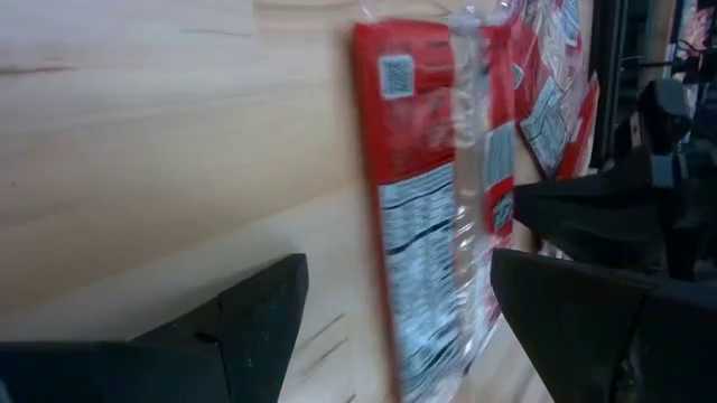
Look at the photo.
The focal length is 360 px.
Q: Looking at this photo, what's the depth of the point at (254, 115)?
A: Roughly 77 millimeters.
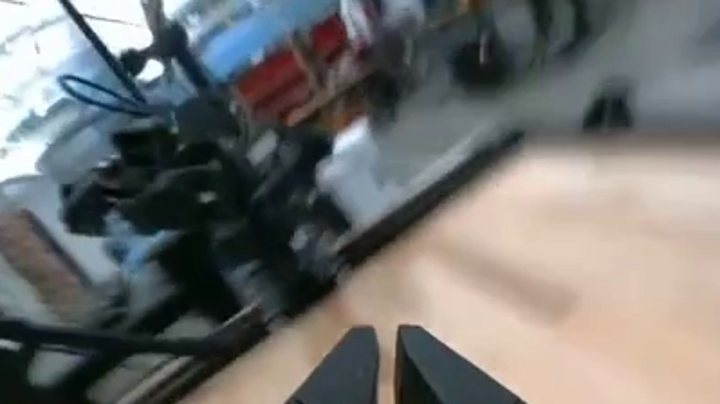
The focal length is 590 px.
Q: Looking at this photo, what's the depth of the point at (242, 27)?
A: Roughly 4752 millimeters.
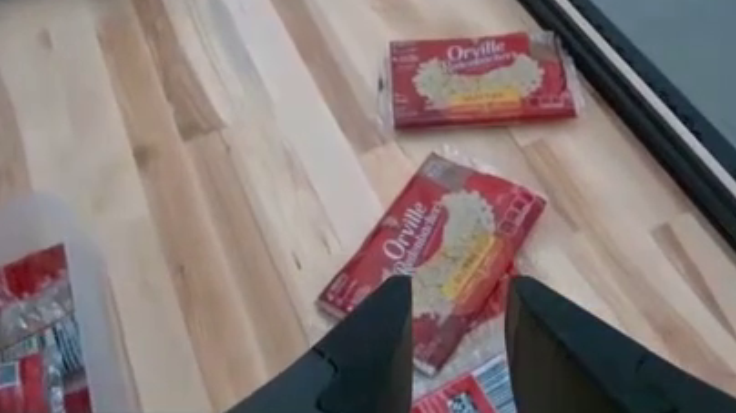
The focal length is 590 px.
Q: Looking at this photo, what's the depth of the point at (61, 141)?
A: Roughly 554 millimeters.
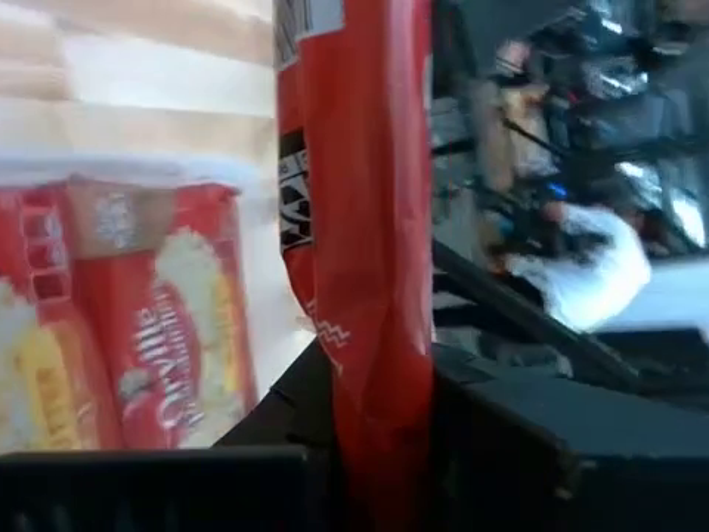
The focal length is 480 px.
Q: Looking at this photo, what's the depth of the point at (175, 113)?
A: Roughly 321 millimeters.
